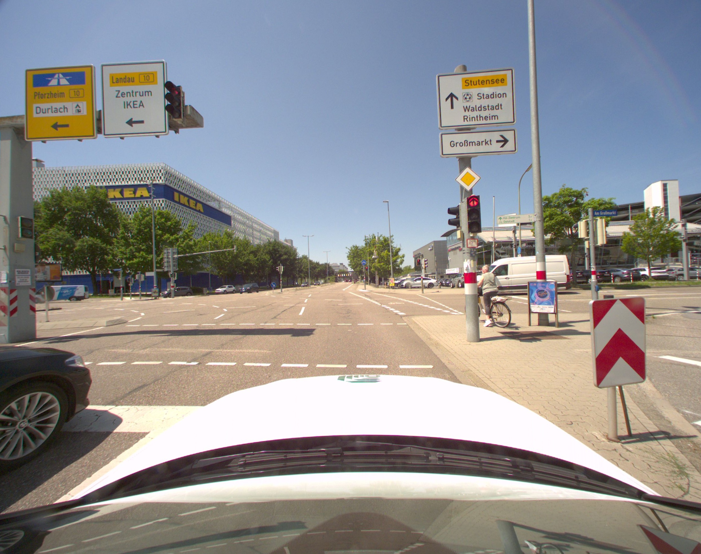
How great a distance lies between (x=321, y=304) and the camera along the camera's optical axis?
48.7 feet

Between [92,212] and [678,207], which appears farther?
[678,207]

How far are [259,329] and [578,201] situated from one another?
80.5 ft

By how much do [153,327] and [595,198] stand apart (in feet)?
90.7

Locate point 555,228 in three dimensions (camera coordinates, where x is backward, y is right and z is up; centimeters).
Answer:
(-2025, 1542, 356)

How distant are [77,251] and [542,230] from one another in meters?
61.8

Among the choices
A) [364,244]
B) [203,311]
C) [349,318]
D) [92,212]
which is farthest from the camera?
[364,244]

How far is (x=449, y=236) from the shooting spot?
62091 millimetres

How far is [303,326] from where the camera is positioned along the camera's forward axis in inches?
324

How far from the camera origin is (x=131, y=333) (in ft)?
24.9

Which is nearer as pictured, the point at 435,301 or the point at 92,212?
the point at 435,301

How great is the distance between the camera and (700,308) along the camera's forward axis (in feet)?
31.4

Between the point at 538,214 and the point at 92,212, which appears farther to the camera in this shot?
the point at 92,212

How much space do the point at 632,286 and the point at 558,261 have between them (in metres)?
7.94

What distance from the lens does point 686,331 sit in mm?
6269

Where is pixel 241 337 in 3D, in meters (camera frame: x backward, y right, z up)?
(-6.78, -2.94, -1.59)

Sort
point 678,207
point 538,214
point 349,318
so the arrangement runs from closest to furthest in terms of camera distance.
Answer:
1. point 349,318
2. point 538,214
3. point 678,207

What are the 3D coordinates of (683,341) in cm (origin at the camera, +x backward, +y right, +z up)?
(-545, 682, -135)

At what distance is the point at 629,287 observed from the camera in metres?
19.1

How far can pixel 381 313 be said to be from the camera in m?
10.9

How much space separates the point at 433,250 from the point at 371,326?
235 feet

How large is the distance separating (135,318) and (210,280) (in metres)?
72.6

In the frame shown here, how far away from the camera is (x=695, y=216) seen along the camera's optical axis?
252ft
